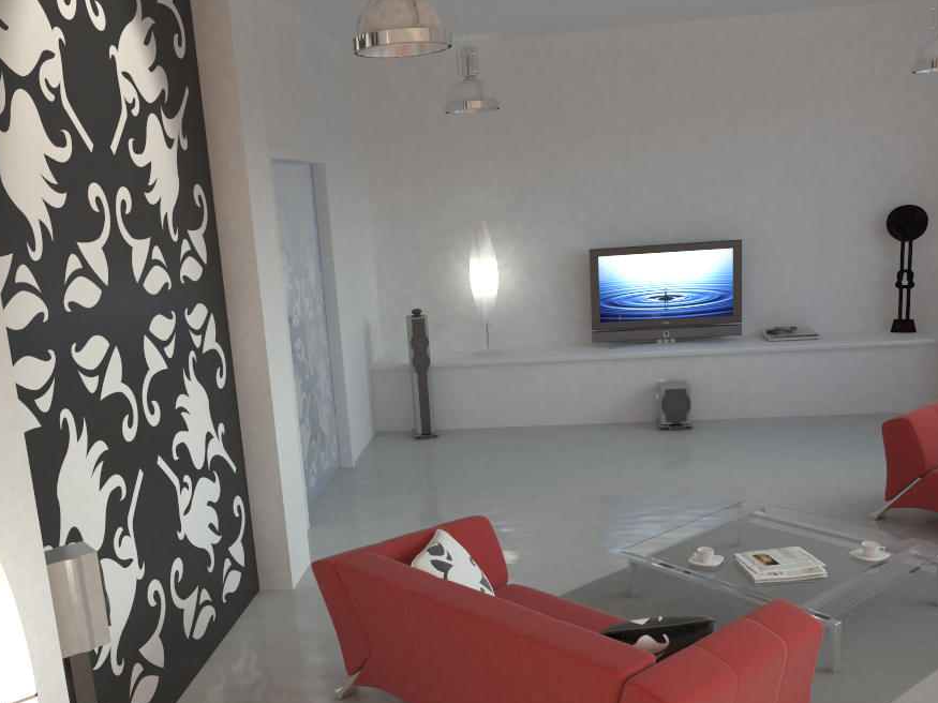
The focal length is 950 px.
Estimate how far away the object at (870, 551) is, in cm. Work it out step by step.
Endpoints: (852, 550), (887, 559)
Physical span ≈ 17.6 cm
Span in the image = √((887 - 852)² + (559 - 550)²) = 36 px
Depth = focal length · physical span / span in the image = 950 · 17.6 / 36 = 464.4 cm
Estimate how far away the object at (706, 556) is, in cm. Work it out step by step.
Endpoints: (688, 558), (723, 558)
Physical span ≈ 17.3 cm
Span in the image = 723 - 688 = 35 px
Depth = focal length · physical span / span in the image = 950 · 17.3 / 35 = 469.6 cm
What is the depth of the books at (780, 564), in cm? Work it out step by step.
Endpoints: (742, 568), (821, 561)
Physical span ≈ 38.4 cm
Span in the image = √((821 - 742)² + (568 - 561)²) = 79 px
Depth = focal length · physical span / span in the image = 950 · 38.4 / 79 = 461.8 cm
